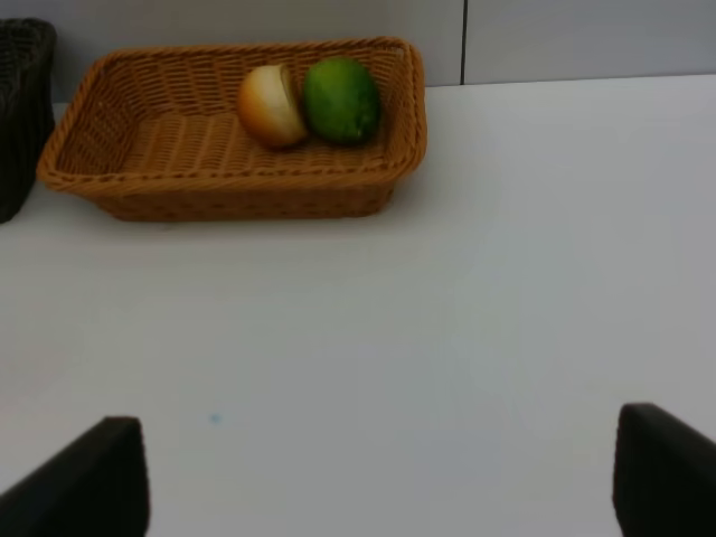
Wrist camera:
1. Is there more horizontal room between the dark basket at (28, 39) and the right edge of the photo than between it and the left edge?
Yes
2. To fill a windowsill from end to end, which would you need a greater number of, the green fruit at (341, 95) or the tan basket at (150, 142)?
The green fruit
3. If someone looks at a mirrored copy of this photo, which side, right or left, should they search for the tan basket at (150, 142)?
Right
